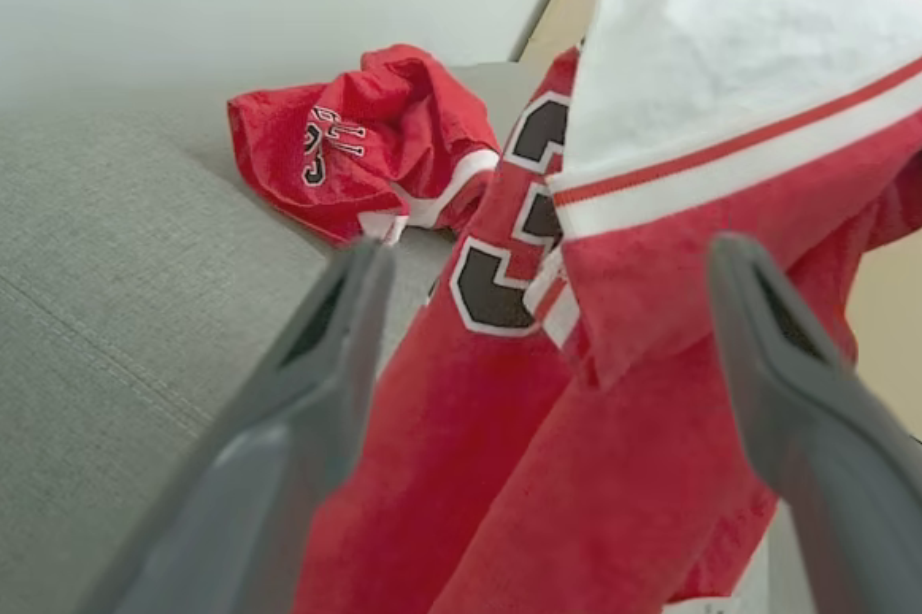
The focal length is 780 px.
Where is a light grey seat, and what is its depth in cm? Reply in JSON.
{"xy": [30, 278], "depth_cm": 35.6}
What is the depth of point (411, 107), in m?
0.503
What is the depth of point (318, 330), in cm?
9.0
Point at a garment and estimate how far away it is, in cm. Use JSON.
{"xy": [362, 151], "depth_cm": 45.3}
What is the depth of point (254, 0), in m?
0.817
